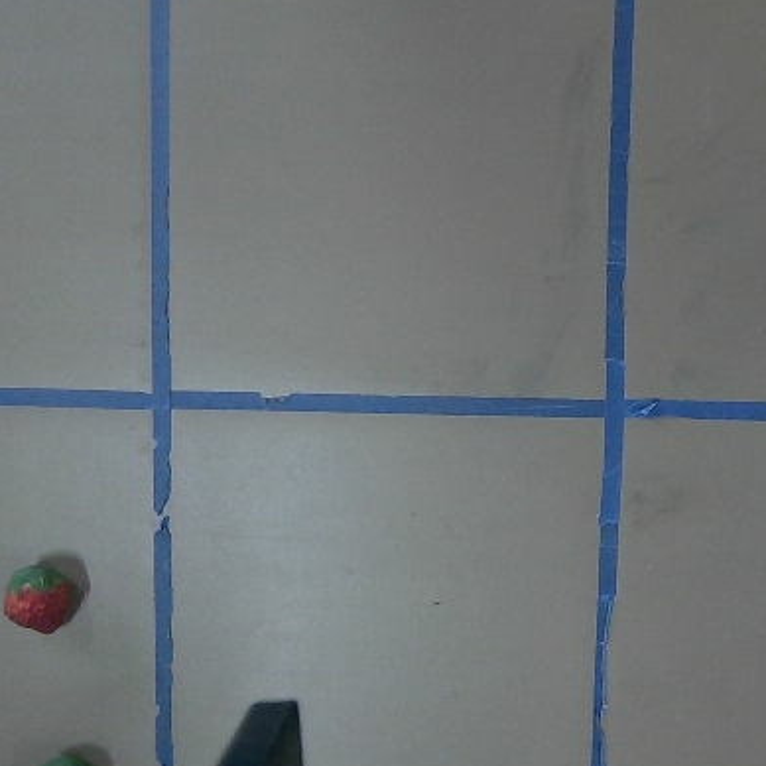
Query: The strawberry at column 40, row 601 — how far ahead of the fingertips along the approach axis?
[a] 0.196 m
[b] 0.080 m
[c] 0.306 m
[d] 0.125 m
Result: [c] 0.306 m
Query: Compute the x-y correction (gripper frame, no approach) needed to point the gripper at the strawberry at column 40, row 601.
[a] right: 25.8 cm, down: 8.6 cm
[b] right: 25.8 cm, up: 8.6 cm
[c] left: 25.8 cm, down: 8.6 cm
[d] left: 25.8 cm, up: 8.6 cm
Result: [c] left: 25.8 cm, down: 8.6 cm
